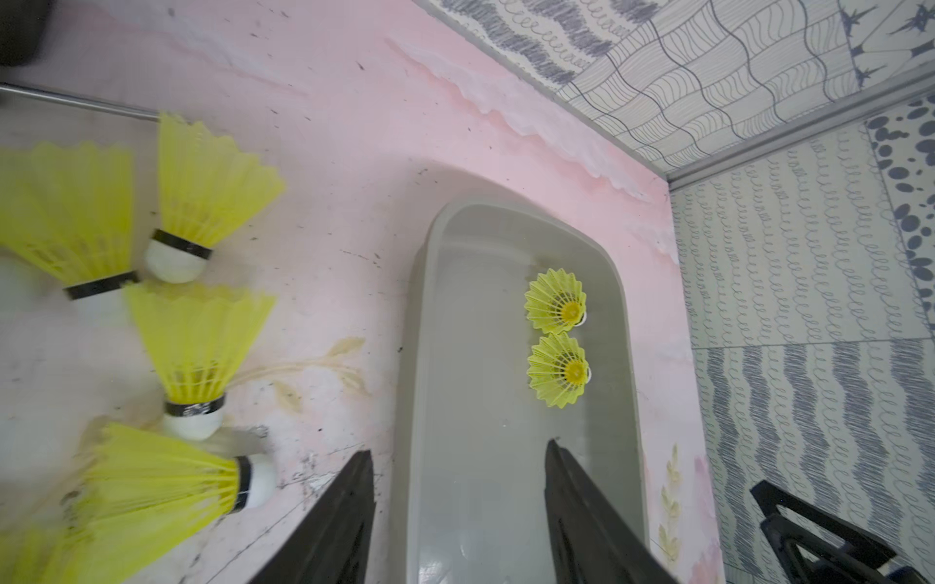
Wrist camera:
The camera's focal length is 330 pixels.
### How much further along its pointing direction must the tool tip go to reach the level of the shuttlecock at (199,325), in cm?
~7.6 cm

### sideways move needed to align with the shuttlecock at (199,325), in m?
0.131 m left

